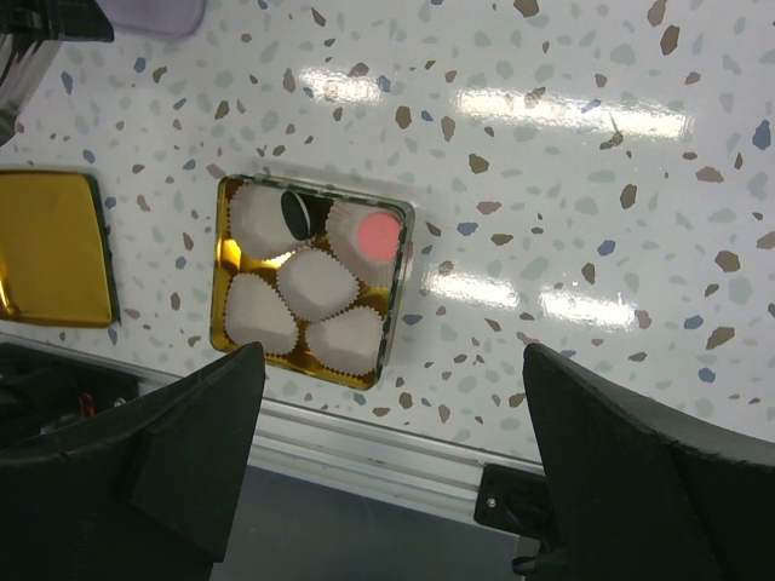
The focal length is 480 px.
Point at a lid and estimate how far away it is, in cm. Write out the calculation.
Pixel: (49, 248)
Edges: (57, 172), (57, 326)
Span in the image = 326 - 172 = 154 px
Actual span ≈ 18.1 cm
Depth = focal length · actual span / span in the image = 480 · 18.1 / 154 = 56.4 cm
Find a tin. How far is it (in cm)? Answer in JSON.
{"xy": [220, 259], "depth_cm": 45.2}
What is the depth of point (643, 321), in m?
0.420
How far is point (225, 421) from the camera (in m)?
0.116
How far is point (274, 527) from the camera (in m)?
0.567
